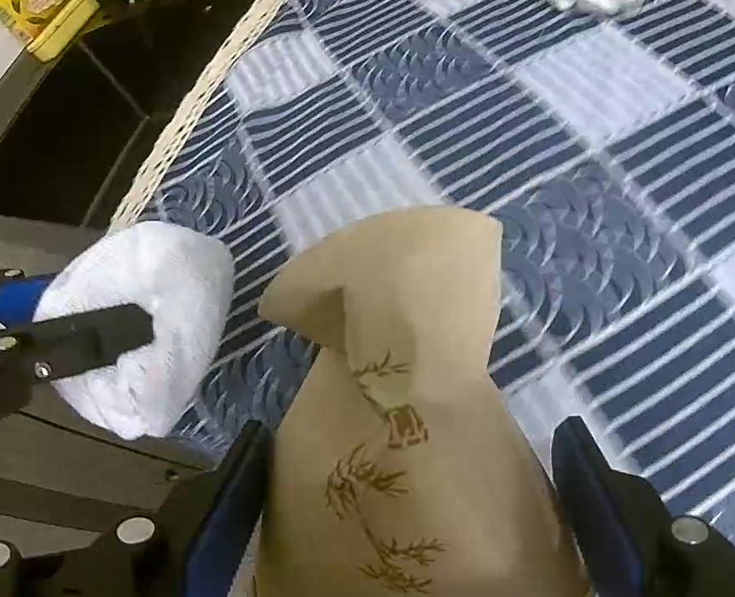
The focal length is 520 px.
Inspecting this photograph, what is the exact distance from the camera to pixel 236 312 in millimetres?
250

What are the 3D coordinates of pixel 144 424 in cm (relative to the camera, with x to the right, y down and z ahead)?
(-7.3, 4.0, 15.5)

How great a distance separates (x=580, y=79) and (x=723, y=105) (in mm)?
78

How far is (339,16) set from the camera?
0.338 meters

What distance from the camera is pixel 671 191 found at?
196 mm

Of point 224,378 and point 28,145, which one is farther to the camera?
point 28,145

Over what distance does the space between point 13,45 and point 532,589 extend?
0.878 metres

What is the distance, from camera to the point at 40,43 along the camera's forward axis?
57.4 cm

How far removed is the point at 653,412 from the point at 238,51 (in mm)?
370

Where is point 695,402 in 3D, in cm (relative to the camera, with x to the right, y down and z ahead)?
(11.8, 3.8, 15.8)

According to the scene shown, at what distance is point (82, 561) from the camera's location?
0.222 feet

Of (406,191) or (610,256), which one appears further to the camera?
(406,191)

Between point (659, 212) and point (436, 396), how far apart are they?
6.33 inches

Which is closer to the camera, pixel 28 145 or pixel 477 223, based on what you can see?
pixel 477 223

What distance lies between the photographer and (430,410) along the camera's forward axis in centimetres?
9.1

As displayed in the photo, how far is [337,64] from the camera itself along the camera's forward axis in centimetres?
31.4

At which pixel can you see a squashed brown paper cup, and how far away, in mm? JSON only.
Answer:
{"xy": [407, 442], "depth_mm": 88}

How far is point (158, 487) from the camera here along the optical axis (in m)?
1.062
